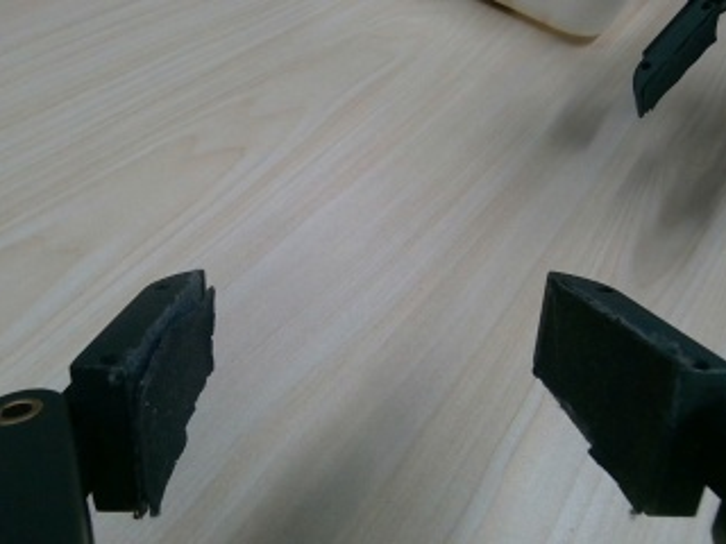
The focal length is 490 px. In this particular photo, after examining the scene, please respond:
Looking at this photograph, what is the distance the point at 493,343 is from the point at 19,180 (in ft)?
0.648

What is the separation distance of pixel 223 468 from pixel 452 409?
75 mm

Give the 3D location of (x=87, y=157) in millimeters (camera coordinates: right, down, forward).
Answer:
(-118, -49, 203)

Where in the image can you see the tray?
(566, 10)

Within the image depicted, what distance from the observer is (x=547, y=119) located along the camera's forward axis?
0.263 m

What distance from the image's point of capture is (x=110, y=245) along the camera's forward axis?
18.0 centimetres

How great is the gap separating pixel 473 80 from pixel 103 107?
0.191 metres

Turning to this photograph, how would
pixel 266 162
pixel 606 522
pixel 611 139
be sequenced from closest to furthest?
pixel 606 522 → pixel 266 162 → pixel 611 139

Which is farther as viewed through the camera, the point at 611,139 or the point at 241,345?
the point at 611,139

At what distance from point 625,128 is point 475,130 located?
85 mm

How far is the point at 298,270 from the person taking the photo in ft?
0.610

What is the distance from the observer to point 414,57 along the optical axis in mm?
279

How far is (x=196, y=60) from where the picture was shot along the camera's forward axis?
0.251 m

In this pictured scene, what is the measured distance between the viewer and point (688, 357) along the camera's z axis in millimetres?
70

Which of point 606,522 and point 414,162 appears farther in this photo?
point 414,162

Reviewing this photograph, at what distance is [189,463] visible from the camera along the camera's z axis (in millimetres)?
142

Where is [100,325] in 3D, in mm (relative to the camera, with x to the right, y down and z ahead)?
(-89, 18, 162)

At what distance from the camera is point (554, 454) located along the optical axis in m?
0.161
